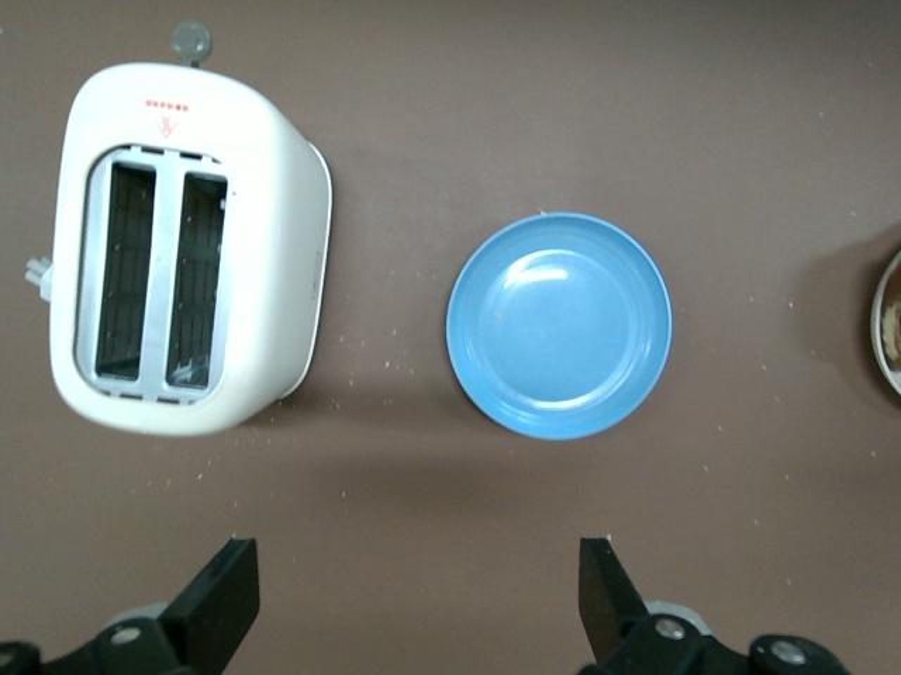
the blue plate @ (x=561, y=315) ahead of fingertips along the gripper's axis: 13.2 inches
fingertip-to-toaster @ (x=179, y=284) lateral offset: 6.3 inches left
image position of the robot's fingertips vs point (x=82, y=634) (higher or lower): Higher
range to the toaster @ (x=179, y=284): 13.1 inches
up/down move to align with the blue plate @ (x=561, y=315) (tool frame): 2.3 inches up
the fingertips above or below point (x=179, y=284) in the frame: Below
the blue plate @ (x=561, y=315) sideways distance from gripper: 4.1 inches right
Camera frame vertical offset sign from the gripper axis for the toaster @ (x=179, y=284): Up
